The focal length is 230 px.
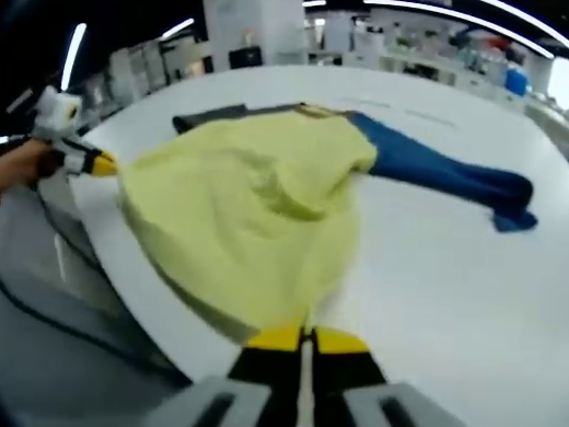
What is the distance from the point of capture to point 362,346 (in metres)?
0.082

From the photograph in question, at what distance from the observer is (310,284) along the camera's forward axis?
14.7cm

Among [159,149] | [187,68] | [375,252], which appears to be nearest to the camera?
[375,252]

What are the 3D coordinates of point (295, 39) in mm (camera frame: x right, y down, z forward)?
(86, -2051, 2147)

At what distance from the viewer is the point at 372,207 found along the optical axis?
0.220m

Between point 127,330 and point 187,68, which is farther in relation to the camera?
point 187,68

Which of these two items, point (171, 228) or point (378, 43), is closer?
point (171, 228)

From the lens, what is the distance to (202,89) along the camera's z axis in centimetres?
89.6

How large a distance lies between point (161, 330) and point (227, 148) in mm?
265

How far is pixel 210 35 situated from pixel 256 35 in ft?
2.654

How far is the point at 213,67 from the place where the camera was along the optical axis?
2.755 metres

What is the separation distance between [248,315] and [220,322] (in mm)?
30

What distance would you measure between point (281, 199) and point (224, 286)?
92 millimetres

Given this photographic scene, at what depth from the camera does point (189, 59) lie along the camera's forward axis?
4409mm

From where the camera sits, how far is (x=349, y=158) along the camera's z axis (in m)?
0.262

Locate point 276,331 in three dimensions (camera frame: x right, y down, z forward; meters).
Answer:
(-0.005, 0.056, 0.099)

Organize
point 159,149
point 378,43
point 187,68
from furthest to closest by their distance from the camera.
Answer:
point 187,68 > point 378,43 > point 159,149

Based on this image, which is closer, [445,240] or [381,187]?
[445,240]

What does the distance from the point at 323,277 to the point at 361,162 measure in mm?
165

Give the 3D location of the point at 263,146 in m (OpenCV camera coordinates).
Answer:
(-0.032, -0.097, 0.323)

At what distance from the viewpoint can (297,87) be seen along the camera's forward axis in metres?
0.645

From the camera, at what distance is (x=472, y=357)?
9.7 centimetres

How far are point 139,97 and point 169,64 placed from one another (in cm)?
124.0
